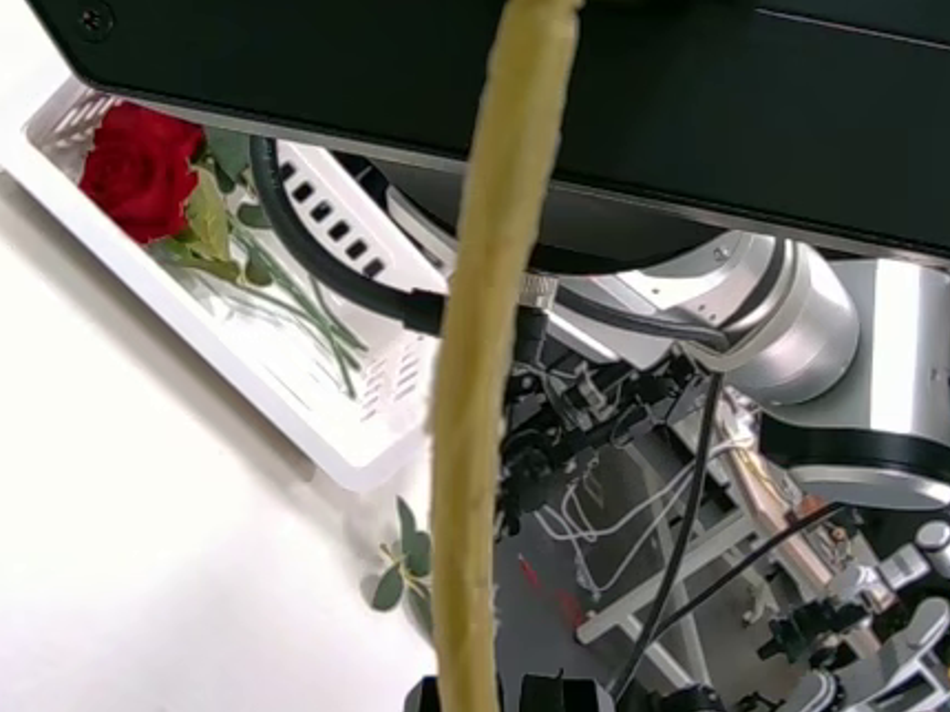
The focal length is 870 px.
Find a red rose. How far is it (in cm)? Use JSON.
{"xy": [142, 169], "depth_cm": 60.0}
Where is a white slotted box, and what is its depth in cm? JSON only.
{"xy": [407, 394], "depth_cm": 70.5}
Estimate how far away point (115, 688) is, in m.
0.396
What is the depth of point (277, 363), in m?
0.706
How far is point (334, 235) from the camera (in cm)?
85.6
